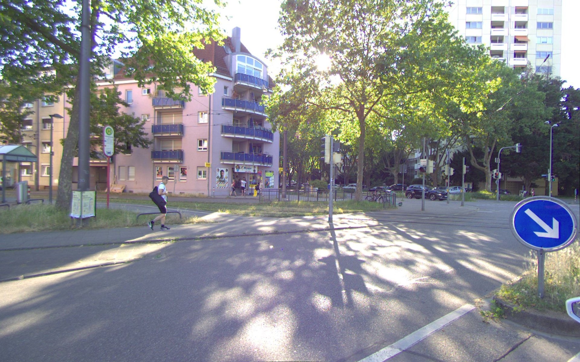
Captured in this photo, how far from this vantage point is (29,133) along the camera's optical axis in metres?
33.6

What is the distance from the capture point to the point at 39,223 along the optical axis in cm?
963

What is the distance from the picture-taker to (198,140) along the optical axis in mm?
31171

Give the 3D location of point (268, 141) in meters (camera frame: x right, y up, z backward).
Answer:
(-2.83, 4.82, -35.56)

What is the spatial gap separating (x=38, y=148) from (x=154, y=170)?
17.3 m

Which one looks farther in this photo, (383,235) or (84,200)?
(84,200)

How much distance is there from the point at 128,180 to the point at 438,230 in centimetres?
3284

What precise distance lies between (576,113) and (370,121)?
4313 centimetres

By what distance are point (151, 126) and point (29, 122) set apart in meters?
19.0

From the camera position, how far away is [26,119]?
3751 centimetres

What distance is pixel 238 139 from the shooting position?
34.3 meters

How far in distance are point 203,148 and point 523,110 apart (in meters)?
39.7

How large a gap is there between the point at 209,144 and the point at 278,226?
22463mm

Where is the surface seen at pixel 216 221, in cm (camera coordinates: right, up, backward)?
(-290, -141, -1137)

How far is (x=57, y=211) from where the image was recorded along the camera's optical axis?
10.9 meters

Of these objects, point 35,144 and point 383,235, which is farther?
point 35,144

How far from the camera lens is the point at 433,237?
8.74 metres

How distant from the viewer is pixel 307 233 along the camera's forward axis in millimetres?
9368

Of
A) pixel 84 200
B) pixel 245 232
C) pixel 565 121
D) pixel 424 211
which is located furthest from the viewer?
pixel 565 121

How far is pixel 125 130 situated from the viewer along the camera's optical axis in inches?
1207

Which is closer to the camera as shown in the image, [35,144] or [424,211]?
[424,211]

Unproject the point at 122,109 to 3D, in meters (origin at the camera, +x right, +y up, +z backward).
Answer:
(-18.97, 7.97, -33.33)

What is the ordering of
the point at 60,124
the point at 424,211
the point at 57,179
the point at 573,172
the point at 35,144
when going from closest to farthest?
1. the point at 57,179
2. the point at 424,211
3. the point at 35,144
4. the point at 60,124
5. the point at 573,172
